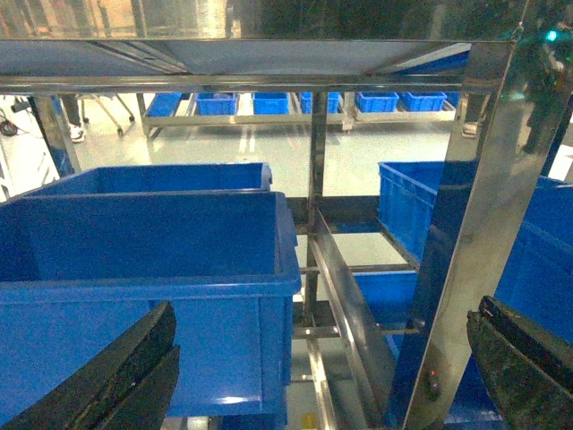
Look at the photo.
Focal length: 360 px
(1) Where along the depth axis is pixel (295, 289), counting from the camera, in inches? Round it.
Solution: 13
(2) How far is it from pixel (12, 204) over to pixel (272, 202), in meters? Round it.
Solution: 0.43
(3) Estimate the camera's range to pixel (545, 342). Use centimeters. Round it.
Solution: 8
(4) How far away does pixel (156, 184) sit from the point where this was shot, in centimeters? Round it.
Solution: 94
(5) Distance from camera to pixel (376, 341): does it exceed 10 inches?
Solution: yes
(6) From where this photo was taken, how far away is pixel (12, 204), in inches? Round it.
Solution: 24
